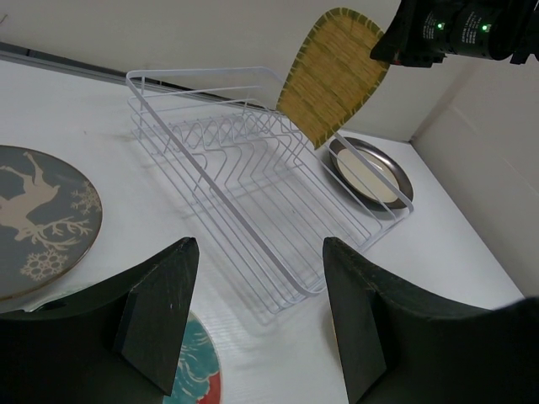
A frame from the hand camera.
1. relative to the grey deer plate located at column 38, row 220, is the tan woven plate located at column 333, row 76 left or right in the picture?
right
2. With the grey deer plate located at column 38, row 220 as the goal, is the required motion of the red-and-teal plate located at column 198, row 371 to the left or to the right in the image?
left
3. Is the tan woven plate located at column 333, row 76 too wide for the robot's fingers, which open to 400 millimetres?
no
